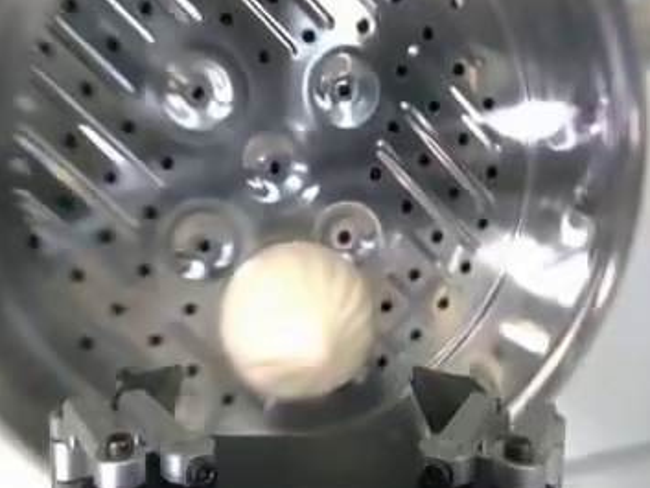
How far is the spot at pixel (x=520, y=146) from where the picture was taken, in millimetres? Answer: about 324 millimetres
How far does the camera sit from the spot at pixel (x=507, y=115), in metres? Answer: about 0.323 metres
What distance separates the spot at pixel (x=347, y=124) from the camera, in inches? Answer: about 11.8 inches
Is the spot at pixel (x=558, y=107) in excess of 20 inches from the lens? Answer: no
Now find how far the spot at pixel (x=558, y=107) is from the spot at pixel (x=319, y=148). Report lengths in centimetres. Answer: about 11.7 centimetres
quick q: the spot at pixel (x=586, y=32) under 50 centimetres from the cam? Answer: yes
